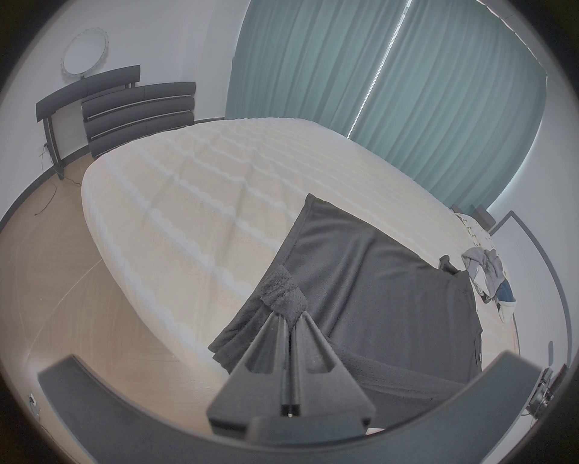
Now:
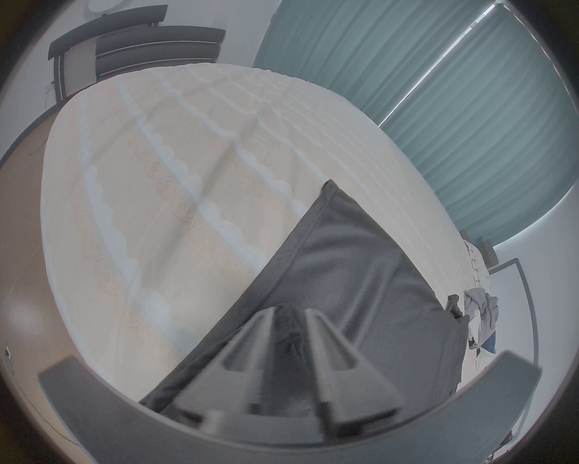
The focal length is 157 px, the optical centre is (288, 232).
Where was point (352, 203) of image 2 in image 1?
[328, 205]
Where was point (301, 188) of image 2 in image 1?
[291, 203]
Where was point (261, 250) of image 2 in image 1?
[277, 240]
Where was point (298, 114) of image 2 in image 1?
[277, 151]
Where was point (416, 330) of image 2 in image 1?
[405, 281]
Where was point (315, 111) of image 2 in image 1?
[290, 145]
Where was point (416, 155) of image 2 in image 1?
[388, 152]
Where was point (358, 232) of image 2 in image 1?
[335, 221]
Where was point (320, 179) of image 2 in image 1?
[303, 195]
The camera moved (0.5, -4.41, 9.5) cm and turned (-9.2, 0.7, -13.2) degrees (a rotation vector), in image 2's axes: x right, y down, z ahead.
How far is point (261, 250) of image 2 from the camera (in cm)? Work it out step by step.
In image 1: (277, 240)
Lens distortion: small
With the camera's turn undone = (277, 240) rotated by (9.2, -0.7, 13.2) degrees = (276, 212)
Parallax in y = 212 - 250 = -38 px
Pixels from centre = 212 - 232 = -20 px
Depth = (focal length * move down - pixels from centre * move ahead) / parallax = (157 * (-4.41) - (-20) * 9.5) / (-38) = (-692.37 - (-190)) / (-38) = -502.37 / (-38) = 13.2 cm
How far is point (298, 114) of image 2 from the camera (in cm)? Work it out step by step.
In image 1: (277, 151)
Lens distortion: too large to triangulate
Depth: about 30.0 cm
